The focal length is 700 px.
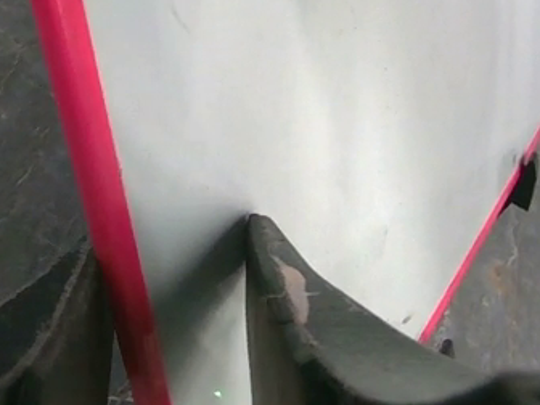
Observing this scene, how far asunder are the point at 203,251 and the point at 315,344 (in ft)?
0.188

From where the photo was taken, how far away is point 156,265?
0.124 m

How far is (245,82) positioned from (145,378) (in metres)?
0.060

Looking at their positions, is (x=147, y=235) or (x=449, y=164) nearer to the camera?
(x=147, y=235)

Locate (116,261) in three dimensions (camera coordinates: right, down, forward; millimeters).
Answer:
(-25, 9, 111)

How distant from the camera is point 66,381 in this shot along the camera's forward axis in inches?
2.67

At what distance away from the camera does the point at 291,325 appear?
9.0 cm

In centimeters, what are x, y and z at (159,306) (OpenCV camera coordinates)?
(-2.0, 1.9, 12.7)

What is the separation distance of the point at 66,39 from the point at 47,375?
0.050 m

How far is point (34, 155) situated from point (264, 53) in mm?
130

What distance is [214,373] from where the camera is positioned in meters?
0.151

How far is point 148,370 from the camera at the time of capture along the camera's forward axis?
130 mm

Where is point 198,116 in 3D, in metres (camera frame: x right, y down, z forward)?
(-0.014, -0.016, 0.127)

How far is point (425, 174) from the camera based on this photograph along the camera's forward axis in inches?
9.50

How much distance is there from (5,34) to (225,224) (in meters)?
0.156

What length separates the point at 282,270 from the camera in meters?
0.111

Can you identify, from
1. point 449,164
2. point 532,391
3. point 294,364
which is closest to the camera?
point 532,391

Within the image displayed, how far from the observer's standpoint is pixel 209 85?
0.128 m

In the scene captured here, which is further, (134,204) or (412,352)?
(134,204)

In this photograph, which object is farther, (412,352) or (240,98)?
(240,98)

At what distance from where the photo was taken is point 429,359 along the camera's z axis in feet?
0.264

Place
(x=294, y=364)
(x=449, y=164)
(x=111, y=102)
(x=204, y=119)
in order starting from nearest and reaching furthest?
(x=294, y=364), (x=111, y=102), (x=204, y=119), (x=449, y=164)

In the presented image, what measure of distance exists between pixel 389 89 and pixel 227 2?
3.27 inches
